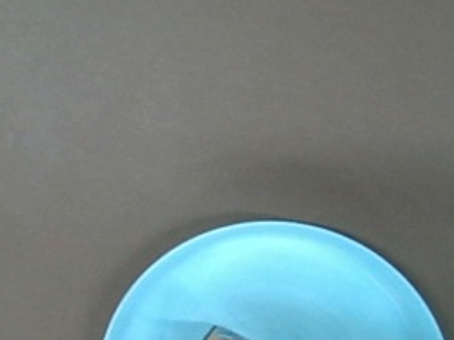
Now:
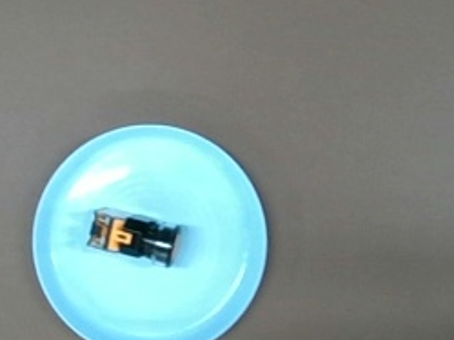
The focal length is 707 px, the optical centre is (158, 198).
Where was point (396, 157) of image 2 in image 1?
out of view
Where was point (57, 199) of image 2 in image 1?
[145, 299]
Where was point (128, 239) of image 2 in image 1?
out of view
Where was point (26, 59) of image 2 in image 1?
[134, 80]
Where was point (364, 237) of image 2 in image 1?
out of view
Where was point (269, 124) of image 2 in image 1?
out of view
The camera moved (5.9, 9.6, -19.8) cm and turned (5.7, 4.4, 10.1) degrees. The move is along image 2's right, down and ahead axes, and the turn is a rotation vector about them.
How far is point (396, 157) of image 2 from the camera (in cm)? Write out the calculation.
Same point in image 1: out of view, so can't triangulate
Depth by eye ~ 56.6 cm
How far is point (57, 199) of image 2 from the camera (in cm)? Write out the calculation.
Same point in image 1: (145, 299)
Lens distortion: small
Corrected for the turn = (145, 299) rotated by (-5.7, -4.4, -10.1) degrees = (115, 378)
Disparity in y = 378 - 199 = 179 px
Pixels from centre = 378 - 198 = 180 px
Depth = (focal length * move down - pixels from centre * move ahead) / disparity = (707 * 9.6 - 180 * (-19.8)) / 179 = (6787.2 - (-3564)) / 179 = 10351.2 / 179 = 57.8 cm
